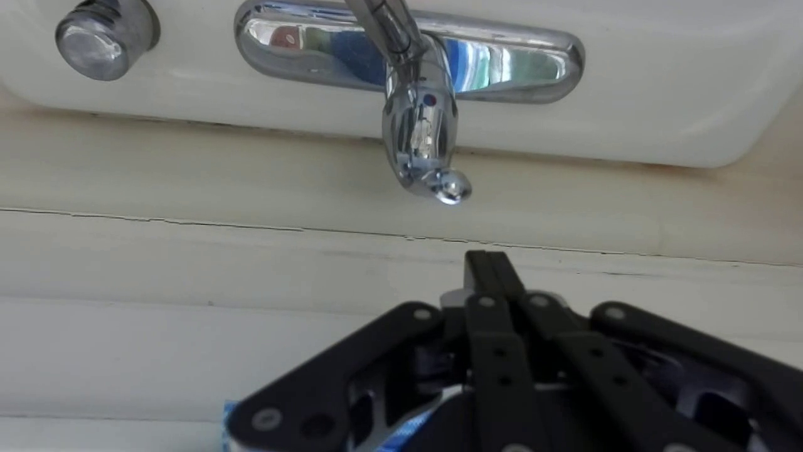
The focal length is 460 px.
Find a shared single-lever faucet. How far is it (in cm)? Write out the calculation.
Location: (419, 113)
Edges: (384, 106), (452, 88)
Apparent size = sqrt((452 - 384)^2 + (106 - 88)^2) = 70 px
Actual size: about 4.3 cm
Distance from the camera = focal length * actual size / apparent size = 460 * 4.3 / 70 = 28.3 cm
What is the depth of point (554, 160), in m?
0.432
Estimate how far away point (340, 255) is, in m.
0.364
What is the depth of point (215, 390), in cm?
28.6
